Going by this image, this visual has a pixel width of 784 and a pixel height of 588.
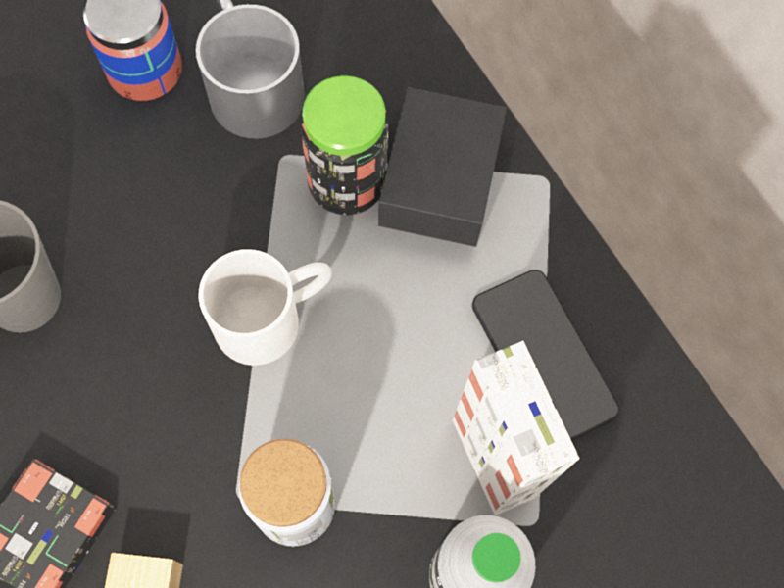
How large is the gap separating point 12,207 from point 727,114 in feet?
2.492

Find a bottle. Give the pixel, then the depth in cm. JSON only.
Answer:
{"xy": [483, 556], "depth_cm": 64.0}

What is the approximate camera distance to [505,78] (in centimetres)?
162.6

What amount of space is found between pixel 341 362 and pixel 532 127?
87.1cm

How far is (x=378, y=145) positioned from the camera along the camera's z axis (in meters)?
0.809

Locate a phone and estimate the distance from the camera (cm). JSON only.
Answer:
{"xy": [549, 348], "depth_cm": 86.4}

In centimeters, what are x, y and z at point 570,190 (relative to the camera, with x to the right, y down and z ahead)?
(28.4, -16.4, 161.6)

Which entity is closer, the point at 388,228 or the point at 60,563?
the point at 60,563

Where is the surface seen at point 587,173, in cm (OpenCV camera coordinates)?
(29.4, -18.1, 153.0)

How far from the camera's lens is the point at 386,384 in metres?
0.858

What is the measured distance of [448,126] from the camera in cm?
88.1

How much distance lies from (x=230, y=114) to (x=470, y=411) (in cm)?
34.7

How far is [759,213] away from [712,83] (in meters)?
0.162

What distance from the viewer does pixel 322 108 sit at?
0.798 m

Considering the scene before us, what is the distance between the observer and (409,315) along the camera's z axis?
0.879m

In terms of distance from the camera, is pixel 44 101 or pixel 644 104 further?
pixel 644 104

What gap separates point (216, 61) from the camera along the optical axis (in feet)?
3.039

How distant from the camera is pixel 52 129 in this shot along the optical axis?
92.9 centimetres

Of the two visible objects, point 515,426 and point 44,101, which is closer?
point 515,426
